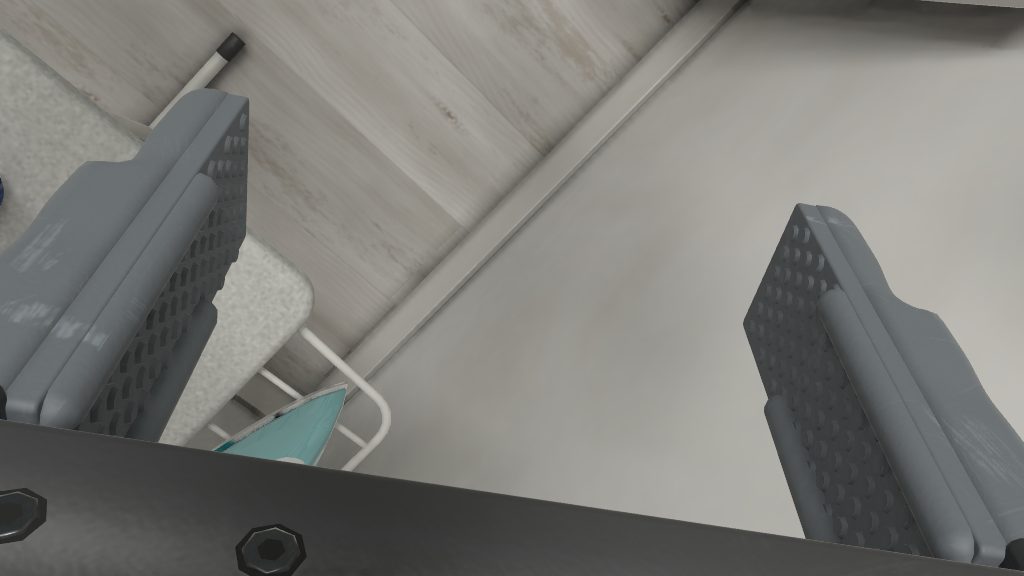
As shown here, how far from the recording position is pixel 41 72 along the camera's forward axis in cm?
58.2

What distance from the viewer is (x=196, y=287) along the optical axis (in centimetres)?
12.6

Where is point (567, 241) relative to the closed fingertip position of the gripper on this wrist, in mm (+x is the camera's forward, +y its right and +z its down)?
(1156, 85, -59)

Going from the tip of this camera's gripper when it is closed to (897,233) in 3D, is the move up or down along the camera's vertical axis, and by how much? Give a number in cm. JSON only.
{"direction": "up", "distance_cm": 3.9}

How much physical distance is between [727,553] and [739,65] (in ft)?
4.279

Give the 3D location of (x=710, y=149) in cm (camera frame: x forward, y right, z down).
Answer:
(117.3, 27.4, -19.1)

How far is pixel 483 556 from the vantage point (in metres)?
0.063

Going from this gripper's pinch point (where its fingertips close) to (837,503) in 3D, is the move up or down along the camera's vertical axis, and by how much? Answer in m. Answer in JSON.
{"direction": "down", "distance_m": 0.042}

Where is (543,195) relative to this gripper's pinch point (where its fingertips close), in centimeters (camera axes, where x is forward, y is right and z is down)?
(131.6, 5.4, -14.8)

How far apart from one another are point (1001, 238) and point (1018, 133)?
0.130 metres

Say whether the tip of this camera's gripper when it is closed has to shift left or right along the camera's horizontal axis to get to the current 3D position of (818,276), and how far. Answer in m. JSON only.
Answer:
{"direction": "right", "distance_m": 0.049}

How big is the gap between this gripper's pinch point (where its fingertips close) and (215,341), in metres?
0.573

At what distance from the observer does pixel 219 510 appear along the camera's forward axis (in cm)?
6.2

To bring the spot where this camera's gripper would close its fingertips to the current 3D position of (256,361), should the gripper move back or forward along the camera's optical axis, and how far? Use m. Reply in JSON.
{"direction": "forward", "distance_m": 0.533}

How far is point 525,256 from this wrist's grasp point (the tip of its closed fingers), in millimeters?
1234

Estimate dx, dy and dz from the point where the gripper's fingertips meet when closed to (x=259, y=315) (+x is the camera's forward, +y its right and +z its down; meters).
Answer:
(0.520, -0.201, 0.034)

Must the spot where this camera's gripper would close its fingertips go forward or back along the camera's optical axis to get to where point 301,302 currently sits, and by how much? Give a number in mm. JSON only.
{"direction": "forward", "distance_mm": 523}

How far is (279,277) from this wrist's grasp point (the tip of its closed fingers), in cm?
54.4

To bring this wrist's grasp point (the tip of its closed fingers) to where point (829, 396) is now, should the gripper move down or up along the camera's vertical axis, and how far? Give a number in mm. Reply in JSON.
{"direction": "down", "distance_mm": 28}

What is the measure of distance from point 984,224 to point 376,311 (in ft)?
3.694
